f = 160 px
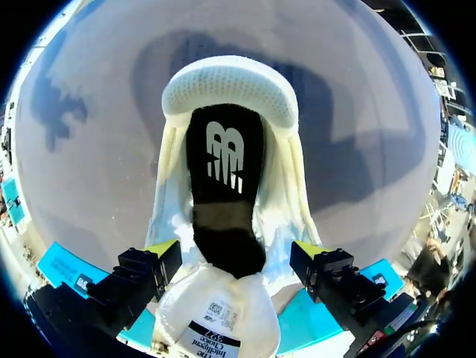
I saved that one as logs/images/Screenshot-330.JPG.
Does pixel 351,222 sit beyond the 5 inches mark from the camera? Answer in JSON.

{"value": true}

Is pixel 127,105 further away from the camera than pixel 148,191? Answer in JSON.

{"value": false}

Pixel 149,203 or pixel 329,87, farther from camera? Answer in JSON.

{"value": "pixel 149,203"}

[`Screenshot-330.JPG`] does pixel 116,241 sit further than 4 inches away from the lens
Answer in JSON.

{"value": true}

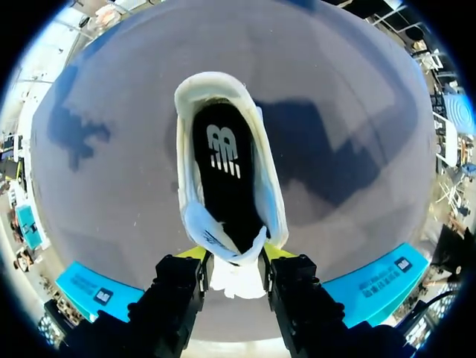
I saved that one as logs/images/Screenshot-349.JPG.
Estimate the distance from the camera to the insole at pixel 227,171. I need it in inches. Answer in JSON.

{"value_in": 6.6}

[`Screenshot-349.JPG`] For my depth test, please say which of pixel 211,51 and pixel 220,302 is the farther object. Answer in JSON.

{"value": "pixel 220,302"}

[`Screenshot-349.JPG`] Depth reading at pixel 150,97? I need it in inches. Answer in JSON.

{"value_in": 7.1}

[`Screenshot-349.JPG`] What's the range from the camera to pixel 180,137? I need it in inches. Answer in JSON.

{"value_in": 4.5}

